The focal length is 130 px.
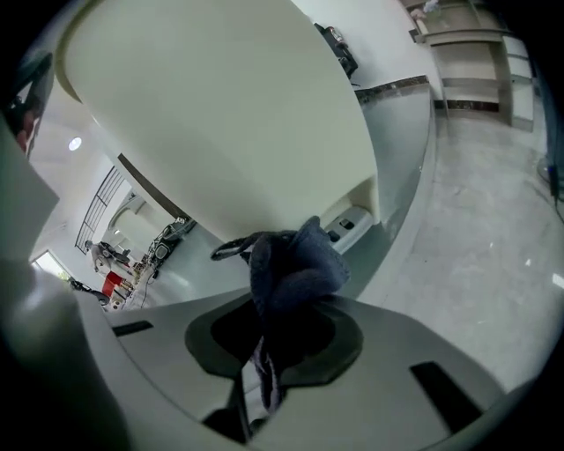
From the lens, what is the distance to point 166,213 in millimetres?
1440

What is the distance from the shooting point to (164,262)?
101.9 cm

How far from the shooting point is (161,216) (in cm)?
145.3
